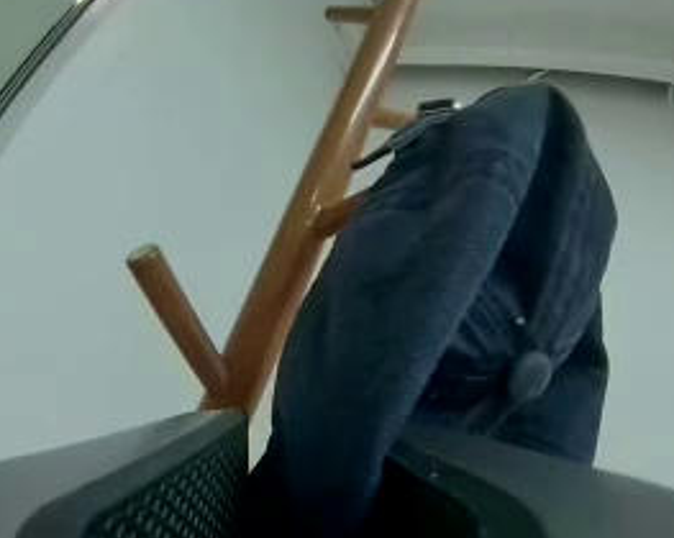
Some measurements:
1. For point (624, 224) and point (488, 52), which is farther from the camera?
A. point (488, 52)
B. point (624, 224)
A
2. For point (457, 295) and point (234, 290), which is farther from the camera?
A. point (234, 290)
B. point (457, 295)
A
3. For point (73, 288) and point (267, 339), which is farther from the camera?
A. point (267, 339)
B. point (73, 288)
B
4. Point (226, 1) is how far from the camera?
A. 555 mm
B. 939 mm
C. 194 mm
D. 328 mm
B
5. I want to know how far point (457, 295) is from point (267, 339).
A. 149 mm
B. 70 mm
A
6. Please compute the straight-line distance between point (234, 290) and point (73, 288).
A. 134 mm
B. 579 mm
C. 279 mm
B
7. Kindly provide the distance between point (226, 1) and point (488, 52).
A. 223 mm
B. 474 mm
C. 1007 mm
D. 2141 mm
C
